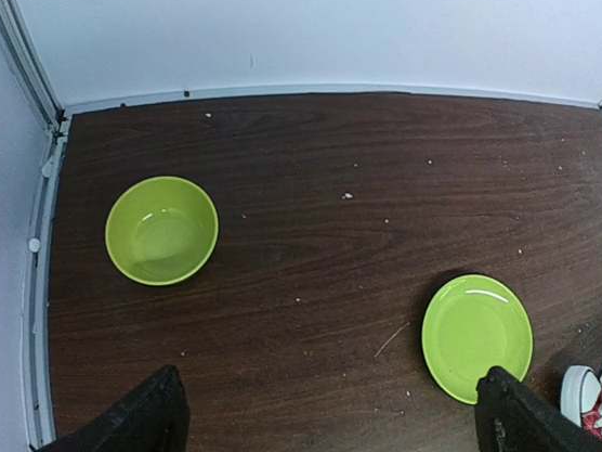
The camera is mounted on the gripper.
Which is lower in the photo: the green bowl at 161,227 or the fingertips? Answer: The fingertips are lower in the photo.
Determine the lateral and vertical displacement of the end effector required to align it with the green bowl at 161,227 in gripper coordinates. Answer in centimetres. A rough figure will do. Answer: Move the gripper 18 centimetres left and 8 centimetres down.
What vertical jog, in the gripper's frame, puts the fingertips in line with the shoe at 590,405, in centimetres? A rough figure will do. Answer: The TCP, moving up or down in gripper coordinates to center on the shoe at 590,405, needs to go 26 centimetres down.
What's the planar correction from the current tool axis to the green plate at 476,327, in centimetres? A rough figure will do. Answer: Go 17 centimetres right and 20 centimetres down.
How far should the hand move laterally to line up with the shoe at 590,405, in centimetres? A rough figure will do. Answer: About 31 centimetres right, I think.
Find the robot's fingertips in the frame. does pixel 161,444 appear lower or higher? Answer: In the frame, pixel 161,444 appears lower than the robot's fingertips.
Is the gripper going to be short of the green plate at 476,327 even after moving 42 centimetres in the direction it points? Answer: Nope
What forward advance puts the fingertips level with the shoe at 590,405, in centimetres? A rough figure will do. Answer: Approximately 13 centimetres.
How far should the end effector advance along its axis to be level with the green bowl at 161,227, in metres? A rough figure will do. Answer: Estimated 0.25 metres.
